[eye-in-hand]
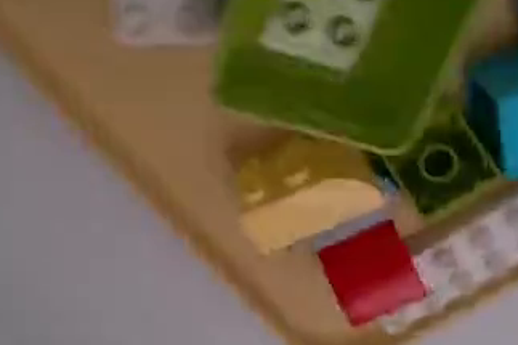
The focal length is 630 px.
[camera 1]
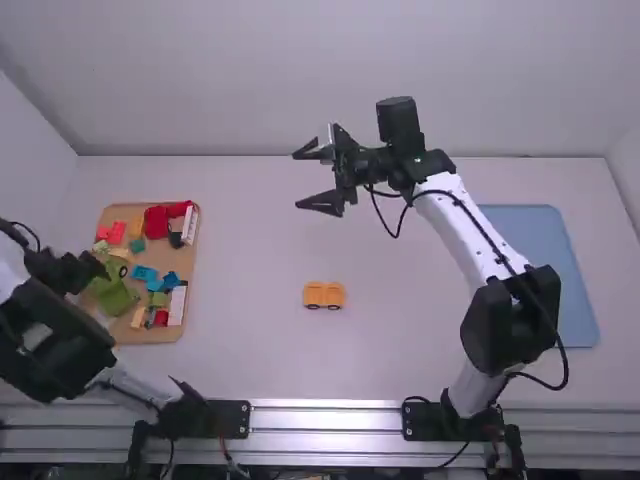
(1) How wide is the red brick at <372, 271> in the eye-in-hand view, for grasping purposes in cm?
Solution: 3.4
